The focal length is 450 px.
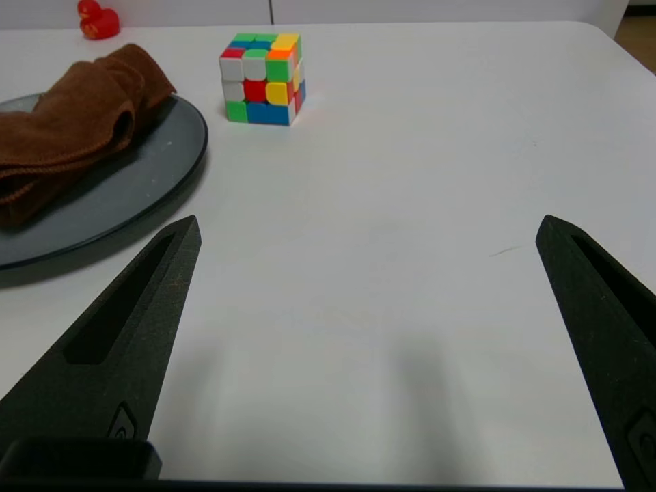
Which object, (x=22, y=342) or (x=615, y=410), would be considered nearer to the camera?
(x=615, y=410)

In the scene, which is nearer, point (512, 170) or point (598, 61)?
point (512, 170)

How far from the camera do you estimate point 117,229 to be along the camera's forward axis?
0.833 ft

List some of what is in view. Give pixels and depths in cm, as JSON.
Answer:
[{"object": "plate", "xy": [114, 198], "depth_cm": 29.9}]

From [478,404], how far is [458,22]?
1.803 ft

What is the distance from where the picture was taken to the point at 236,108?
0.382 metres

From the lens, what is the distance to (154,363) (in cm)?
9.4

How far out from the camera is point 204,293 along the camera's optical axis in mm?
239

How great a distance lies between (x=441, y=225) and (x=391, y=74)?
25.2cm

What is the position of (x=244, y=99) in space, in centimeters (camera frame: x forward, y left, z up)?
(37.5, 7.0, 12.3)

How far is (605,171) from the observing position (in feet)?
1.058

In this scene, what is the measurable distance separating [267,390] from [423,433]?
0.068 m

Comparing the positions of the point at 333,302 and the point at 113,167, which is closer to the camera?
the point at 333,302

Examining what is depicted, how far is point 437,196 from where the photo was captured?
30.2 cm

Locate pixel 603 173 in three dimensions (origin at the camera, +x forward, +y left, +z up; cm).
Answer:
(32.1, -19.9, 5.2)

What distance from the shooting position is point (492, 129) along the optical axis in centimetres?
37.4

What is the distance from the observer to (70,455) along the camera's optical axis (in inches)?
2.43

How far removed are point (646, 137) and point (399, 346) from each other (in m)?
0.305
